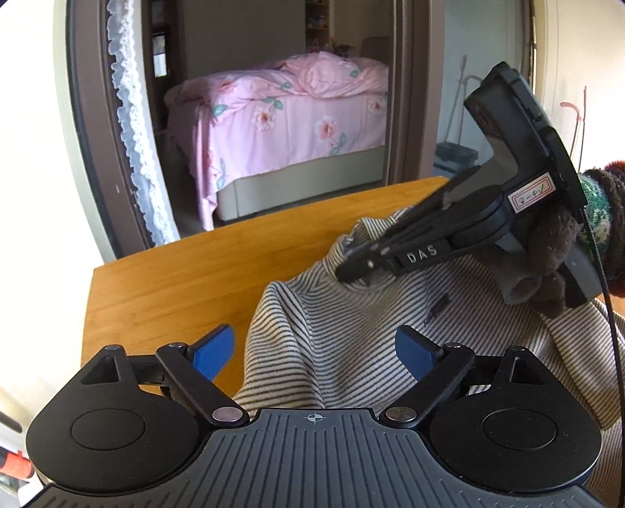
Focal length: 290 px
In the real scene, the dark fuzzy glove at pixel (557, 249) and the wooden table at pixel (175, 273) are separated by 32.6 centimetres, point to point.
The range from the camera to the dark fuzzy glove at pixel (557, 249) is 12.3 centimetres.
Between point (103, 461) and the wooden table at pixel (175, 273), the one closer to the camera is point (103, 461).
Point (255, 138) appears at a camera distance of 109.8 centimetres.
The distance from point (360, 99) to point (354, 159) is 31.9 centimetres.
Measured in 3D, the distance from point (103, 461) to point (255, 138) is 118.8 centimetres.
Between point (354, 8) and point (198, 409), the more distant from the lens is point (354, 8).
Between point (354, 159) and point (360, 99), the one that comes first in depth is point (360, 99).
